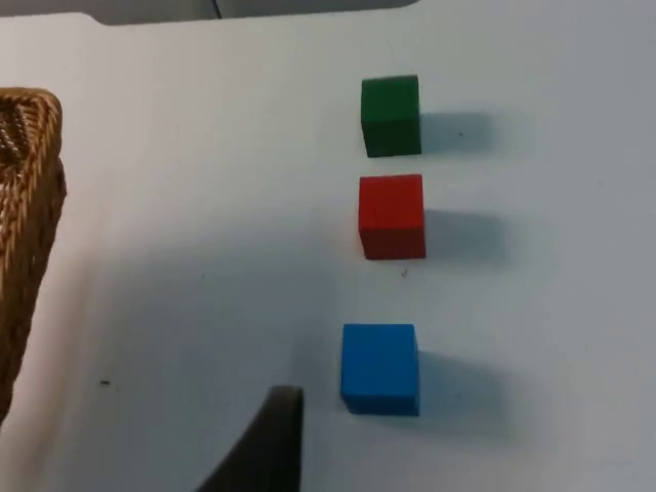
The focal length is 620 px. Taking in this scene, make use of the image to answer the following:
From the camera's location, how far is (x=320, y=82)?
626 millimetres

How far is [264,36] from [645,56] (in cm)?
37.3

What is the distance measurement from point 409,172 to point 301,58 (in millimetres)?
191

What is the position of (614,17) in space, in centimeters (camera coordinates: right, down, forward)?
(27.2, -23.3, 59.6)

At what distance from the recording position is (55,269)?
1.854 ft

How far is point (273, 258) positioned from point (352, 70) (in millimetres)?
224

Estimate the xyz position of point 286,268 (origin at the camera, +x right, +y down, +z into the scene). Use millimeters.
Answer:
(-34, 3, 522)

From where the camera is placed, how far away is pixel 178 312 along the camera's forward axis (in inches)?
20.44

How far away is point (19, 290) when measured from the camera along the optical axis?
1.310 feet

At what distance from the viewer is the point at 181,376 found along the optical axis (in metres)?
0.49

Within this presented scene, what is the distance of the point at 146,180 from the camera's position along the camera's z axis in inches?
23.61

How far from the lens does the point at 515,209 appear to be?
50.9 centimetres

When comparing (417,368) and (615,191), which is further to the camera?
(615,191)

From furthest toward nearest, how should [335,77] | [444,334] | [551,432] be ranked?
[335,77] > [444,334] > [551,432]

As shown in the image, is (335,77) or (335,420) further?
(335,77)

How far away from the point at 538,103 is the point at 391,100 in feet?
0.46

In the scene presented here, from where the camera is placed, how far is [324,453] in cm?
43.9

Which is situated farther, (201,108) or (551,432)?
(201,108)

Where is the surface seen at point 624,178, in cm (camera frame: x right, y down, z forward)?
(23.8, -6.8, 50.5)

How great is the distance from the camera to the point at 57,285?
21.86 inches

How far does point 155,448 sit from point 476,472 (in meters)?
0.23

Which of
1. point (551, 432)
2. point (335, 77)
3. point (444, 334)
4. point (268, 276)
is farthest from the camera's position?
point (335, 77)

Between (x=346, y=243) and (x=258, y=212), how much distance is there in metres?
0.09
